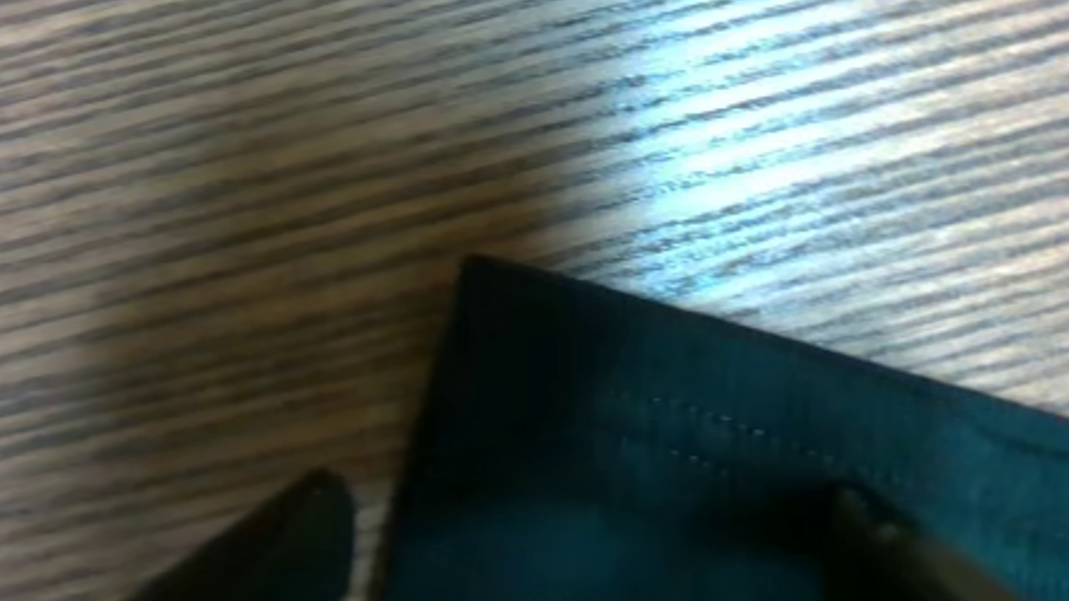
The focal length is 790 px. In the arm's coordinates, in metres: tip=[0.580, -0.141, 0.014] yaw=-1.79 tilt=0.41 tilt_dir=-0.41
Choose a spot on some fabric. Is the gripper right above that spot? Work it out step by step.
Fabric: at (643, 430)
Where the gripper would land: (578, 465)
Gap right in the image ~ 0.009 m
Gap up in the image ~ 0.005 m
Image right, in the arm's axes = (cos(yaw), sin(yaw)) = (cos(-1.79), sin(-1.79)) = (-0.217, -0.976)
Image up, in the arm's axes = (-sin(yaw), cos(yaw)) = (0.976, -0.217)
Move = gap right * image right + gap up * image up = 0.009 * (-0.217, -0.976) + 0.005 * (0.976, -0.217) = (0.003, -0.010) m
Target = tip + move = (0.580, -0.141) + (0.003, -0.010) = (0.583, -0.151) m
Distance to move = sqrt(0.003**2 + (-0.010)**2) = 0.010 m
Lined up (within 0.02 m)? 0.010 < 0.02, so yes
